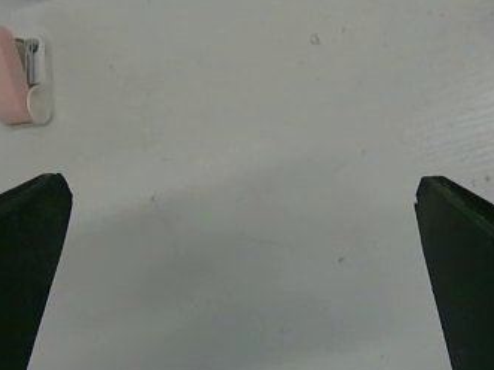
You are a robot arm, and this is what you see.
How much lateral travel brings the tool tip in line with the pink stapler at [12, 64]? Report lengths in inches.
From here, 5.9 inches to the left.
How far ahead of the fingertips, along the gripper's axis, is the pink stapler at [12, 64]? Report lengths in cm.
17.6 centimeters ahead.
